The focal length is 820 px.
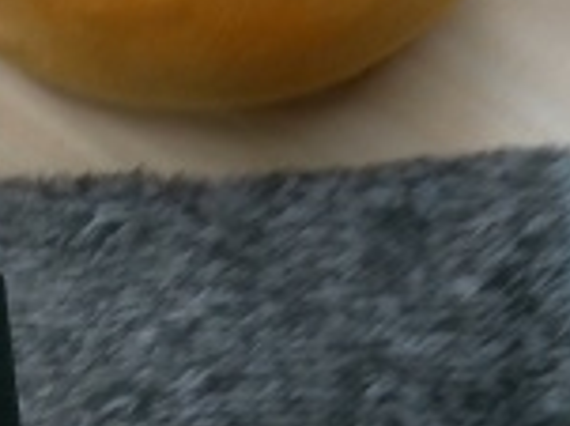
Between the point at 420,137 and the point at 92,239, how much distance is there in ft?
0.24

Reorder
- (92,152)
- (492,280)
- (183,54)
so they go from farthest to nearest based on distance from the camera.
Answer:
1. (92,152)
2. (492,280)
3. (183,54)

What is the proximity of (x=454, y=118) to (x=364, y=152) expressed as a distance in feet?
0.07

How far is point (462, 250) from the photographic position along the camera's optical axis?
164 mm

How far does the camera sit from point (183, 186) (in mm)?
178

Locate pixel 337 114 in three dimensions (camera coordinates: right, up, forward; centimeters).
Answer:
(1.2, 2.2, 18.3)

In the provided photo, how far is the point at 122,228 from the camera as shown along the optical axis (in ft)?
0.58

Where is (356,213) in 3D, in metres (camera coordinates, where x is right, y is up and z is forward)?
(0.015, 0.000, 0.170)

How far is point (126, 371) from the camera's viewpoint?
161 millimetres

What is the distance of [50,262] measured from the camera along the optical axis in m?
0.17

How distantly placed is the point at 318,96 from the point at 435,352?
2.54 inches

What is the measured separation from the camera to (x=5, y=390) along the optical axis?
3.46 inches

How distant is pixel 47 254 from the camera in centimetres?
17.6

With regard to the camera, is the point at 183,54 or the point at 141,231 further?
the point at 141,231

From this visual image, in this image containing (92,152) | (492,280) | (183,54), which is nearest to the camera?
(183,54)

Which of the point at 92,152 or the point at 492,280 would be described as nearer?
the point at 492,280

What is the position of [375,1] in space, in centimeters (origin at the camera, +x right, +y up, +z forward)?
(1.5, 3.4, 13.5)

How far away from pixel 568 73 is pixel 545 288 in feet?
0.17

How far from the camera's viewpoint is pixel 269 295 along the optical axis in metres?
0.16

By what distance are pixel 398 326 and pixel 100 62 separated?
7.4 cm

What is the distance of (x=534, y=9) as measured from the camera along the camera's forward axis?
189 millimetres

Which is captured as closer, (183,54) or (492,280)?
(183,54)

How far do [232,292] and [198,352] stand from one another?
0.01 m
